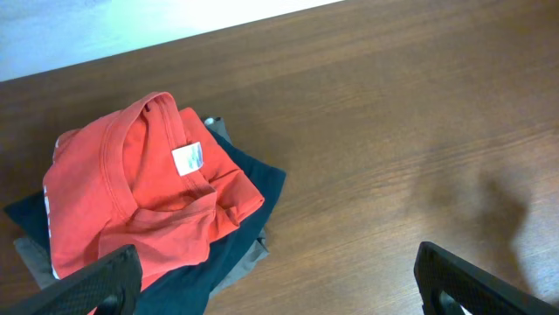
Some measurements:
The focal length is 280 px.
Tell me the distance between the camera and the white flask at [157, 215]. I can't find the white flask in this picture.
From this vantage point, how far off is the white neck tag? about 14.2 inches
If I'm looking through this camera, how far away is the spot at pixel [393, 77]? about 22.3 inches
